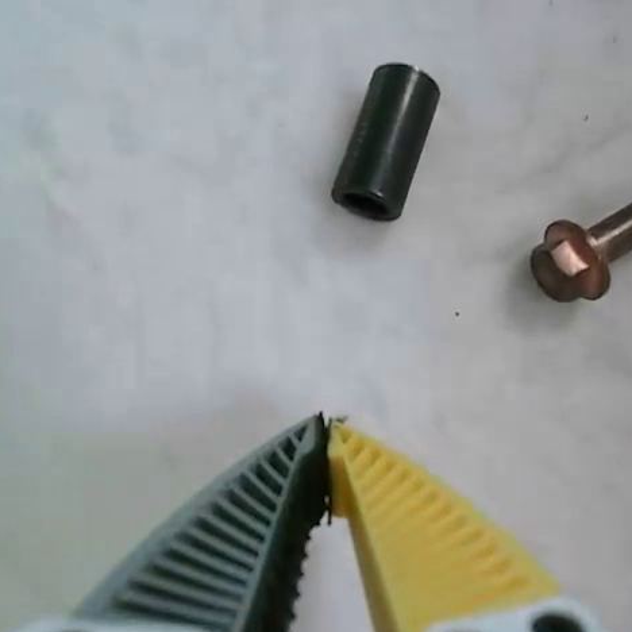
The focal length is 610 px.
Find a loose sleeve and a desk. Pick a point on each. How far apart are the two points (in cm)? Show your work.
Loose sleeve: pixel (388, 141), depth ≈ 14.3 cm
Desk: pixel (137, 270), depth ≈ 15.2 cm
Offset across the image ≈ 6.9 cm
Depth offset = 15.2 − 14.3 = 0.9 cm
Straight-line distance = √(offset across the image² + depth offset²) = √(6.9² + 0.9²) = 7.0 cm
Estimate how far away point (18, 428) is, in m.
0.14
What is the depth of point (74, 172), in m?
0.16
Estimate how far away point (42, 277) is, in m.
0.15
